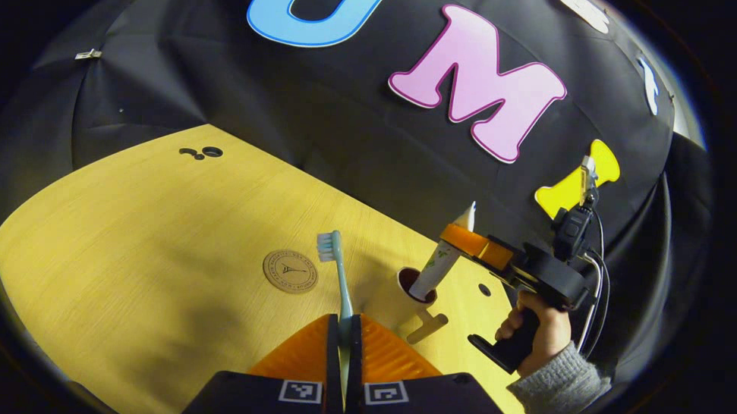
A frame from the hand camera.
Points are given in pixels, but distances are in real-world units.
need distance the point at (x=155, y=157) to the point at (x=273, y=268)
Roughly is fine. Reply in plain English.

Roughly 41 cm.

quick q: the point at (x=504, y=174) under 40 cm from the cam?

No

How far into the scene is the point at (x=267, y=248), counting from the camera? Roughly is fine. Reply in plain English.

Around 39 cm.

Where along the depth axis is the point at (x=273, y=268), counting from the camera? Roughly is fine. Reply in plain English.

The point at (x=273, y=268) sits about 35 cm away.

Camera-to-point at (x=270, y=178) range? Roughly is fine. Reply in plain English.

Approximately 57 cm.

